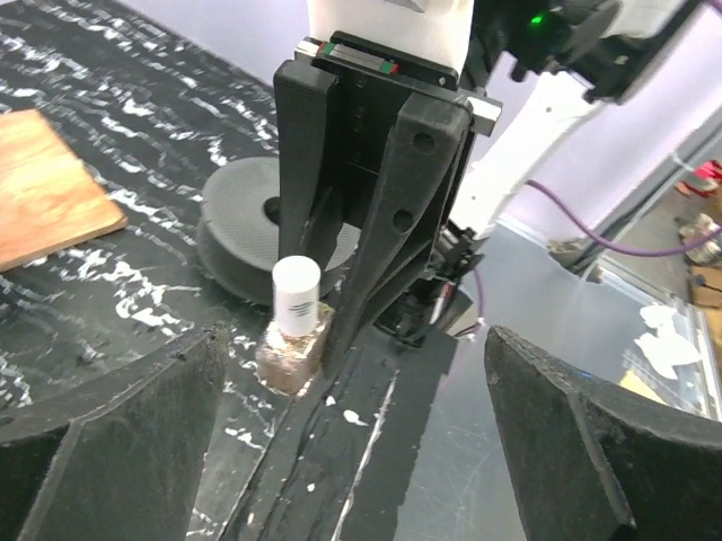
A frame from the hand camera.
With +z pointing forward from the camera, does the small bottle at x=291, y=343 have the greater z coordinate compared with the grey filament spool?
no

If a background remover erased everything farther away than the nearer of the small bottle at x=291, y=343 and the grey filament spool, would the small bottle at x=291, y=343 survive?
yes

